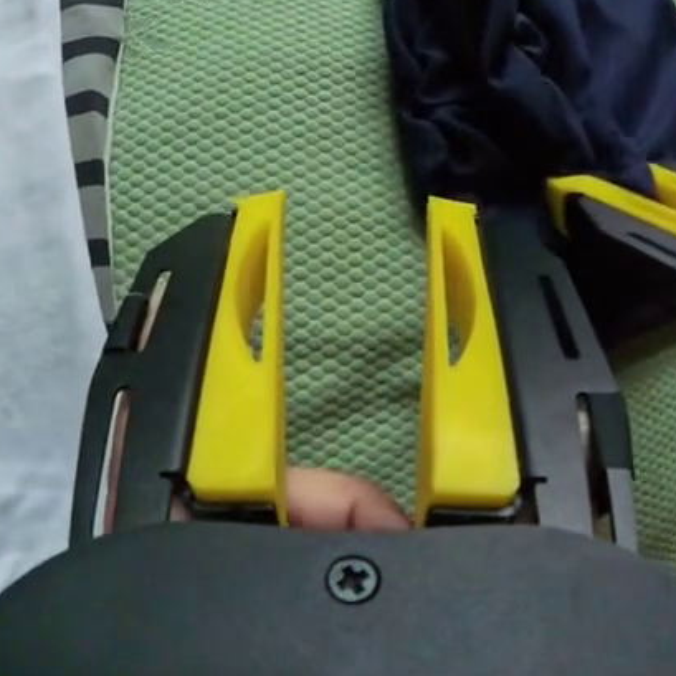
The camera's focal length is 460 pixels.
Operator: What's the z-distance of pixel x=133, y=151 from the camera? Give it in m.
Robot: 0.224
Operator: Guess how far the dark blue t-shirt near x=556, y=35 is from the lens. Give it in m.
Robot: 0.209
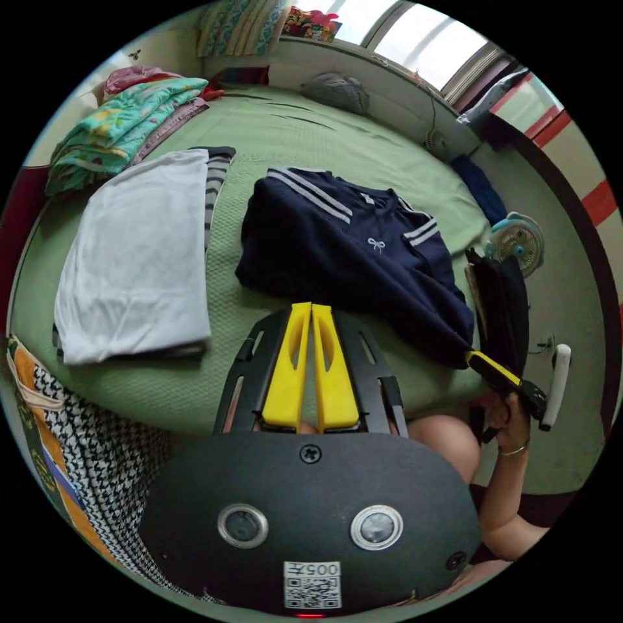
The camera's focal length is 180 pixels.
Operator: What's the z-distance of pixel x=216, y=237 from the camera? Give it in m.
Robot: 0.252
Operator: Guess how far pixel x=205, y=419 is from the lens. Give it in m.
Robot: 0.217
